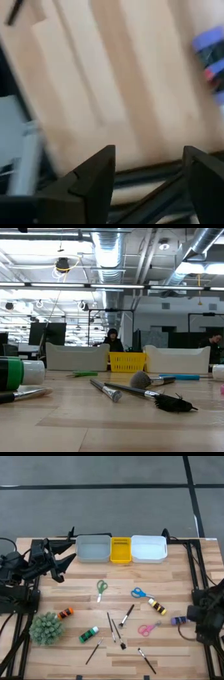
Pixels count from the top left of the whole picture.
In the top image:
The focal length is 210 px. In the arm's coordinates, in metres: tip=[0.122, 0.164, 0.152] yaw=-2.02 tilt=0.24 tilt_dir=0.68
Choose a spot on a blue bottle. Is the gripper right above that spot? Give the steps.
Blue bottle: pixel (221, 72)
Going straight down, the gripper lands at: (167, 99)
Offset right in the image ≈ 0.056 m
Offset up in the image ≈ 0.037 m
Image right, in the arm's axes = (cos(yaw), sin(yaw)) = (cos(-2.02), sin(-2.02)) = (-0.434, -0.901)
Image up, in the arm's axes = (-sin(yaw), cos(yaw)) = (0.901, -0.434)
Move = offset right × image right + offset up × image up = 0.056 × (-0.434, -0.901) + 0.037 × (0.901, -0.434) = (0.009, -0.067) m
New position = tip + move = (0.122, 0.164) + (0.009, -0.067) = (0.131, 0.097) m
Distance to move = √(0.009² + (-0.067)²) = 0.068 m
Lined up (within 0.02 m)? 0.068 ≥ 0.02, so no
